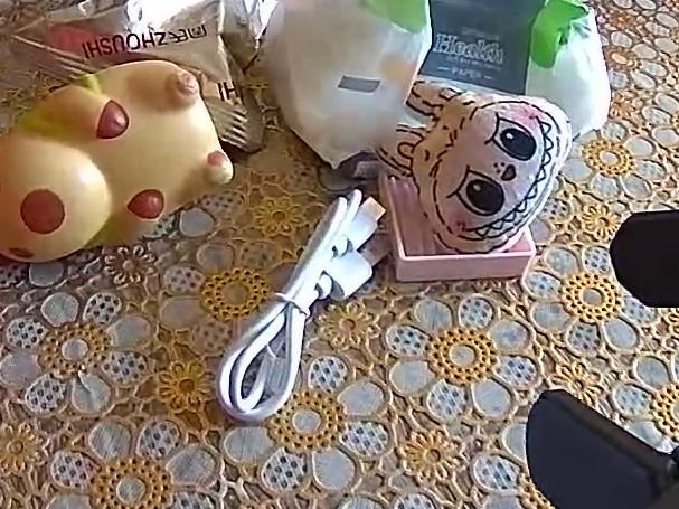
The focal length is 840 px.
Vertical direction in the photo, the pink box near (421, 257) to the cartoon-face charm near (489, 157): up.
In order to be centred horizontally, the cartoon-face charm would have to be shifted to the left.
